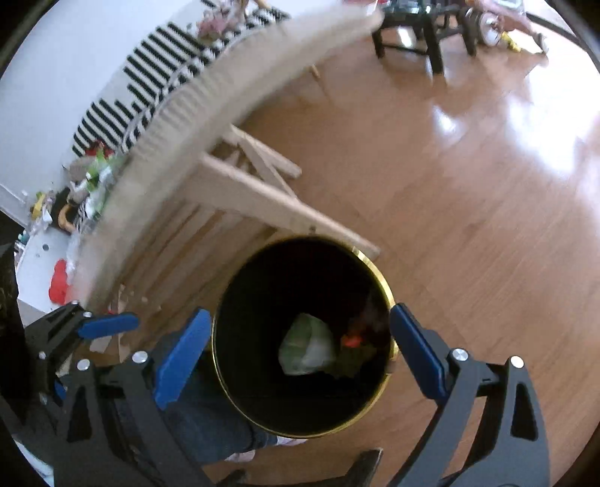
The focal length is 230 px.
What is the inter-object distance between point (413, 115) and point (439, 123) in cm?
9.8

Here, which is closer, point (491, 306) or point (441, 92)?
point (491, 306)

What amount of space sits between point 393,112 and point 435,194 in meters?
0.374

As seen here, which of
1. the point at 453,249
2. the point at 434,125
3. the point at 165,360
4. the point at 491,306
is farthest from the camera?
the point at 434,125

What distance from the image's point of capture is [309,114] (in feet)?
2.824

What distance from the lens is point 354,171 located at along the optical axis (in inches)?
24.72

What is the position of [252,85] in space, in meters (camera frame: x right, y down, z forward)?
(-0.031, -0.104, 0.121)

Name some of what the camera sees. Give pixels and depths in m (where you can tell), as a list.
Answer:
- green-white wrapper (308, 346)
- striped cloth (149, 86): 0.941 m
- red scrap (352, 341)
- dark stool (412, 33)

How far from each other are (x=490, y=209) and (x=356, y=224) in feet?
1.130

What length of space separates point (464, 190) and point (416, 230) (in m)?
0.171

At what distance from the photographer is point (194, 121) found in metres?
0.147

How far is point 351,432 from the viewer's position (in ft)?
1.179

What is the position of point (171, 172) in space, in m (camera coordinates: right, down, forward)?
(-0.093, -0.053, 0.141)

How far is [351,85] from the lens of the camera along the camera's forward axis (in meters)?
0.827

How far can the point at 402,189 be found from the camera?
1.754 feet

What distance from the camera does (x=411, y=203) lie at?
50.9 centimetres

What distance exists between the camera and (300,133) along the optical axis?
82.5 centimetres

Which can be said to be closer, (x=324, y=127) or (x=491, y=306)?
(x=491, y=306)
